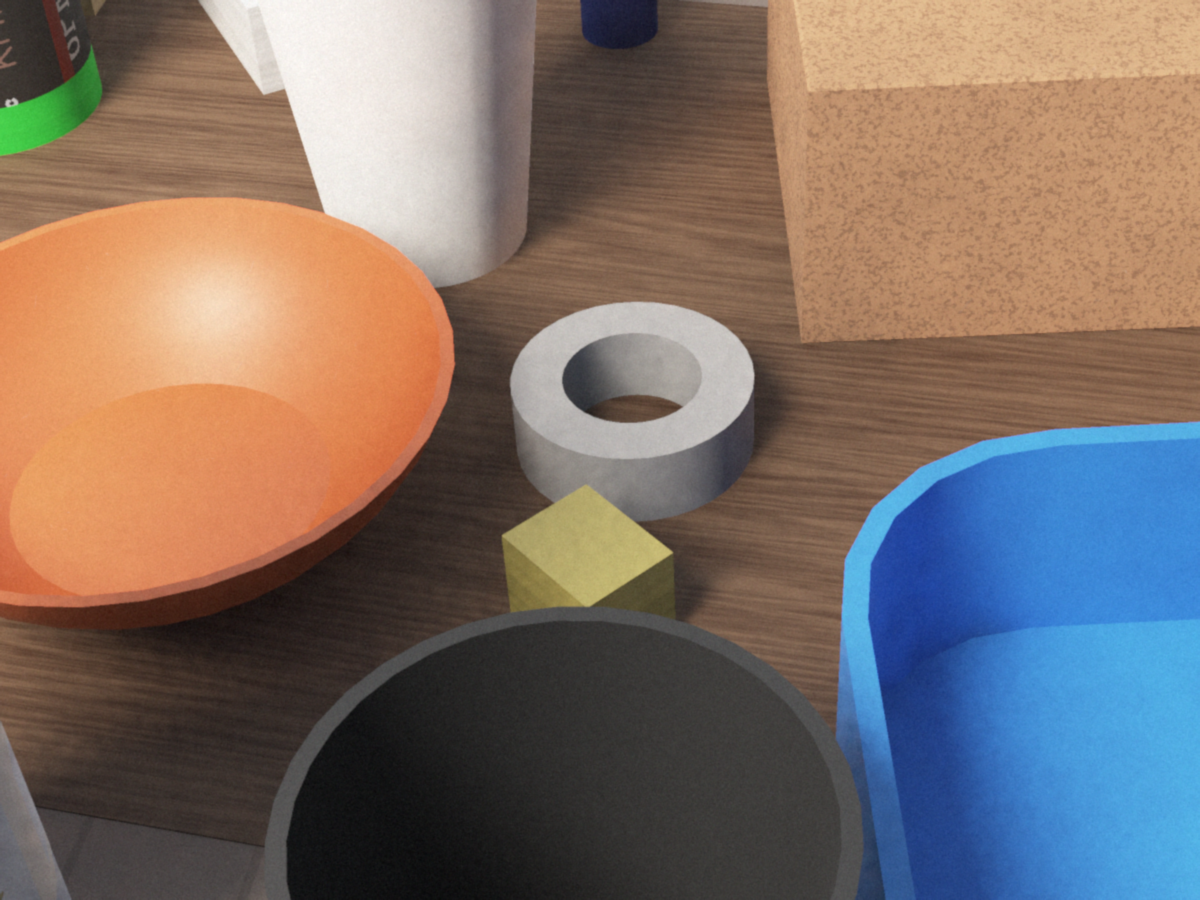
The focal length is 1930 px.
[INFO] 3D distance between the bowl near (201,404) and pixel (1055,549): 205 mm
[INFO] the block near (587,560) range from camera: 388 mm
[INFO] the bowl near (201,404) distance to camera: 463 mm
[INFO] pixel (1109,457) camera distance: 366 mm
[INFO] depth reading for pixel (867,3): 452 mm
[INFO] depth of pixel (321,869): 283 mm
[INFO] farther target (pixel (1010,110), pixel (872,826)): pixel (1010,110)
